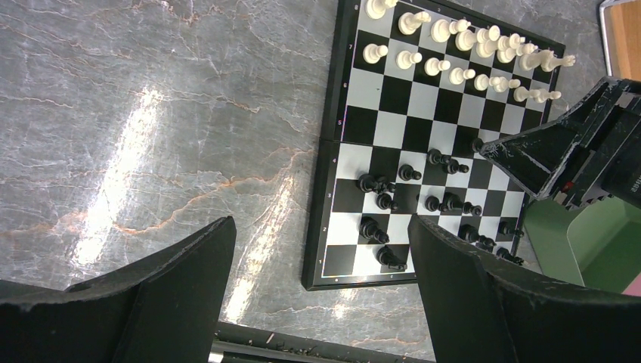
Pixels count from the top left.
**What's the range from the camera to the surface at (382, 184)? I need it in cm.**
29.8 centimetres.

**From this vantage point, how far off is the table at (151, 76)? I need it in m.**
0.239 metres.

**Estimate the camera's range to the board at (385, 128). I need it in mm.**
304 millimetres.

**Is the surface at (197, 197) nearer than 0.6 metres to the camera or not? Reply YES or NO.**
YES.

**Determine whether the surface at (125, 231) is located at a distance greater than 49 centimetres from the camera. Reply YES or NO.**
NO.

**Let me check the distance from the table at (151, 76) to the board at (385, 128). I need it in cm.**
19.7 centimetres.

